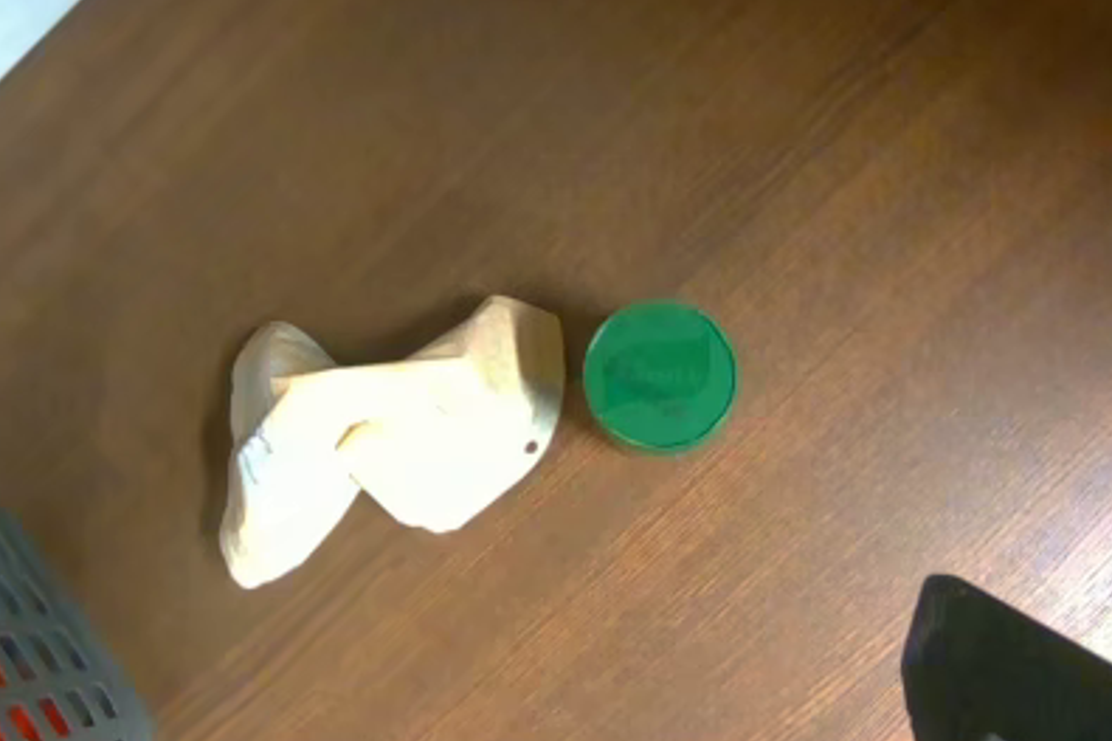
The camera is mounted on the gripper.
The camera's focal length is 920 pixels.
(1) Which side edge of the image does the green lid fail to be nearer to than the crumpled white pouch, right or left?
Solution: left
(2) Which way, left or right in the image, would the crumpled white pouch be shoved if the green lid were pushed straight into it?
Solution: left
